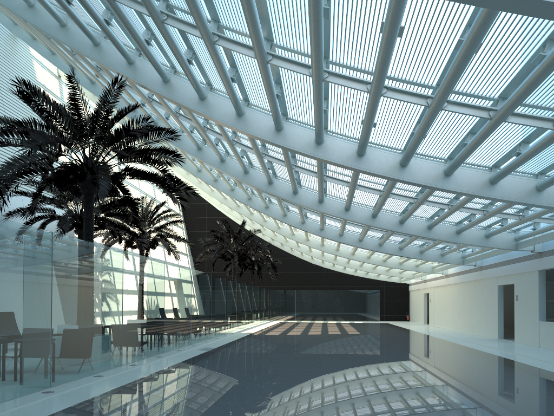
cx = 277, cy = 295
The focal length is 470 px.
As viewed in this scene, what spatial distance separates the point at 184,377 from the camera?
9425 mm

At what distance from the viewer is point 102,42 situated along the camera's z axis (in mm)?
10990

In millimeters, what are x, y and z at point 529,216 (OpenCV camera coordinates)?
(6680, -2083, 12458)

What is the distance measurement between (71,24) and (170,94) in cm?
296

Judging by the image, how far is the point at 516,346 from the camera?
1640 centimetres

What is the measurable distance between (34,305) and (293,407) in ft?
14.5

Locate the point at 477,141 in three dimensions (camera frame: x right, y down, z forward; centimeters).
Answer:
(343, -264, 807)

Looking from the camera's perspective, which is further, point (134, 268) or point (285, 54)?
point (134, 268)

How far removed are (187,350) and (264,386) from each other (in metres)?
6.67

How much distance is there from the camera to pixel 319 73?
7248 mm

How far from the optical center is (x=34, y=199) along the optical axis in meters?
12.5

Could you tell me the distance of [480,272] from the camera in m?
22.0

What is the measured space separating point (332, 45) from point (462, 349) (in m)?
11.5

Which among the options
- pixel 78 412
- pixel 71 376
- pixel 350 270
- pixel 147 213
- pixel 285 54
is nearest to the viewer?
pixel 78 412

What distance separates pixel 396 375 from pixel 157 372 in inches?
199

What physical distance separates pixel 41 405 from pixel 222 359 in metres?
6.03

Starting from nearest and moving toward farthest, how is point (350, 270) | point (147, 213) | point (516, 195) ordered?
point (516, 195) → point (147, 213) → point (350, 270)

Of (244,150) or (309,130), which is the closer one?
(309,130)

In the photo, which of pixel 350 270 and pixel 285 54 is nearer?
pixel 285 54

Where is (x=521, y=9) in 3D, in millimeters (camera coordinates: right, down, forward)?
(2214, -2593, 4276)

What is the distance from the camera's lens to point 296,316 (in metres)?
40.1

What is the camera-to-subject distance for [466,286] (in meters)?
24.3

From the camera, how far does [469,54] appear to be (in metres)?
5.66
